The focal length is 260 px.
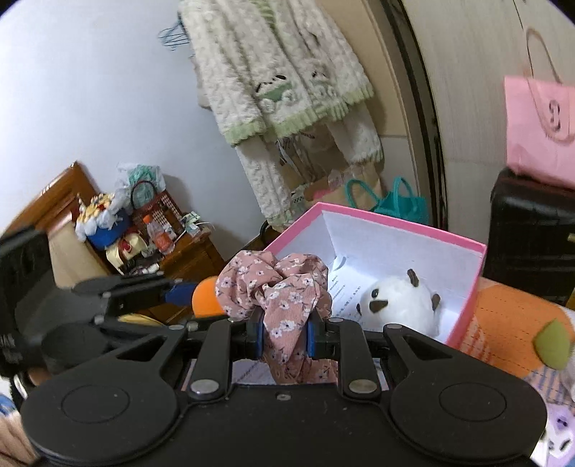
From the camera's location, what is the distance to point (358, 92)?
77.8cm

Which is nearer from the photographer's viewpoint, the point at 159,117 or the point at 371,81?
the point at 371,81

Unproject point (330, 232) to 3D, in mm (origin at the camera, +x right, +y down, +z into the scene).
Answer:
(63, -24, 349)

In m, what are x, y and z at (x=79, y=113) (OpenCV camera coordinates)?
(-0.919, -0.624, 0.836)

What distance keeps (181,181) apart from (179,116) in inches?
13.37

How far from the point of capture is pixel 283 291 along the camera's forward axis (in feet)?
0.421

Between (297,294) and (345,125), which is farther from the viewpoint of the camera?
(345,125)

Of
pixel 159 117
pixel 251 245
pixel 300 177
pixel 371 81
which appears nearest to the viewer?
pixel 371 81

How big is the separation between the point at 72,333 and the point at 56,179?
1194 millimetres

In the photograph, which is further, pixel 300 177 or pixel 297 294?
pixel 300 177

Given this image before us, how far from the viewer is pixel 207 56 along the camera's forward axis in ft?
1.970

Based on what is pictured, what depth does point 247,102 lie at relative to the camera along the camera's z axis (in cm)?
67.3

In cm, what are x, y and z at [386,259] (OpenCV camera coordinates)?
(12.0, 1.0, 29.5)

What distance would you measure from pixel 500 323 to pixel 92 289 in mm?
401

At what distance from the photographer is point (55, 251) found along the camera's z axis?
87.6 centimetres

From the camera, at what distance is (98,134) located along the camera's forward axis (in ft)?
3.064

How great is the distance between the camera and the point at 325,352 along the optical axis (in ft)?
0.306

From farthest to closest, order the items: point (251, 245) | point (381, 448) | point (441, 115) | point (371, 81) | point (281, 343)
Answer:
1. point (251, 245)
2. point (371, 81)
3. point (441, 115)
4. point (281, 343)
5. point (381, 448)

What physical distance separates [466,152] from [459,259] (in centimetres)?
72.9

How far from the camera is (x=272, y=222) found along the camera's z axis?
96.4cm

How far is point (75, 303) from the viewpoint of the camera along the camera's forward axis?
15.3 centimetres

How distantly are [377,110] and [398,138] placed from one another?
141 millimetres

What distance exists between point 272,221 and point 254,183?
153mm
